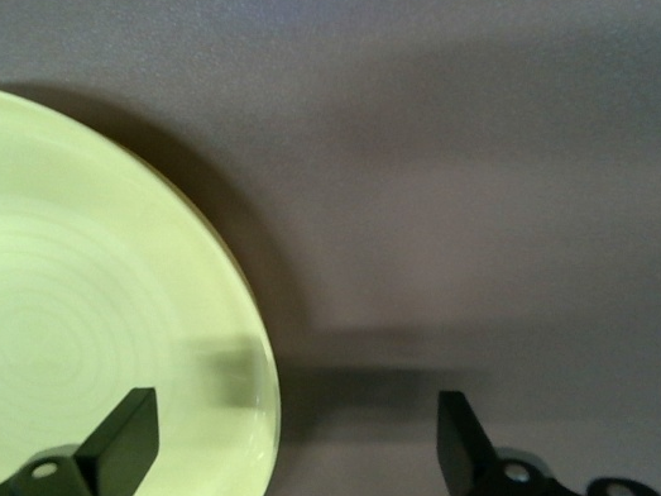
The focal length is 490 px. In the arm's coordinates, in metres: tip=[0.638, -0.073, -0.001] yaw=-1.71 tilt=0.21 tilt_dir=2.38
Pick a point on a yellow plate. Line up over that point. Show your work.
Yellow plate: at (84, 286)
Going straight down, the gripper lands at: (303, 403)
Offset right in the picture ≈ -0.068 m
Offset up in the picture ≈ 0.042 m
Picture right, in the arm's axes = (cos(yaw), sin(yaw)) = (cos(-1.71), sin(-1.71)) = (-0.139, -0.990)
Picture up, in the arm's axes = (-sin(yaw), cos(yaw)) = (0.990, -0.139)
Move = offset right × picture right + offset up × picture up = -0.068 × (-0.139, -0.990) + 0.042 × (0.990, -0.139) = (0.051, 0.061) m
New position = tip + move = (0.638, -0.073) + (0.051, 0.061) = (0.689, -0.012) m
Distance to move = √(0.051² + 0.061²) = 0.080 m
Lined up before the move (within 0.02 m)? 0.080 ≥ 0.02, so no
